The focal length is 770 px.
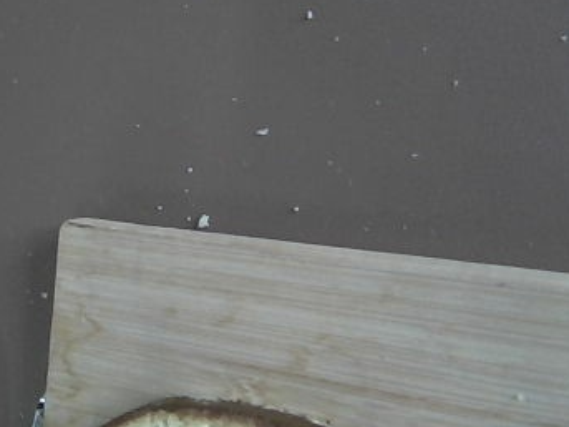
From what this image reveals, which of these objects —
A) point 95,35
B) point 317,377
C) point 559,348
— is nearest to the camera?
point 559,348

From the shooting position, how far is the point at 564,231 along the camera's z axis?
22.9cm

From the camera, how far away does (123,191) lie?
27.3cm

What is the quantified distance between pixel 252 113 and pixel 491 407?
0.384ft

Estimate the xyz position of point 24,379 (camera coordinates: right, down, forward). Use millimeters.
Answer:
(-98, 63, 285)

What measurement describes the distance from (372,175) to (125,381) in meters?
0.106

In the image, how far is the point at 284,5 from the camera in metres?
0.255

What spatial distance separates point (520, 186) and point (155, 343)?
124 mm

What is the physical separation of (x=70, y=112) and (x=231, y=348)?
0.108 meters

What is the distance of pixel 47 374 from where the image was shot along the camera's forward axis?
0.282 m

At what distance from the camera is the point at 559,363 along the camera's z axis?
214 mm

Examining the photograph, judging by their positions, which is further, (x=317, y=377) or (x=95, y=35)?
(x=95, y=35)

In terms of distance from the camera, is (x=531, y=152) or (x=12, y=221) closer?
(x=531, y=152)

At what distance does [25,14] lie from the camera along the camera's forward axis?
0.286 m

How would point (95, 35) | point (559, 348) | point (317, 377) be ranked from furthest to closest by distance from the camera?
1. point (95, 35)
2. point (317, 377)
3. point (559, 348)

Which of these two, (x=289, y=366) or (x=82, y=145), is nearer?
(x=289, y=366)

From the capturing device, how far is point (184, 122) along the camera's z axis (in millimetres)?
266

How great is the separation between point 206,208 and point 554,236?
11.0 cm

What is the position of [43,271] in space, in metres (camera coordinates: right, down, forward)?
(-0.090, 0.022, 0.283)

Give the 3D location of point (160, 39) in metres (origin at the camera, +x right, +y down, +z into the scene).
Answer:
(-0.044, -0.062, 0.269)

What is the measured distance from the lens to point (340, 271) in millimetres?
232

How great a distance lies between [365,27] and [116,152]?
0.098 m

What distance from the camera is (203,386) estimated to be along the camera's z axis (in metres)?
0.246
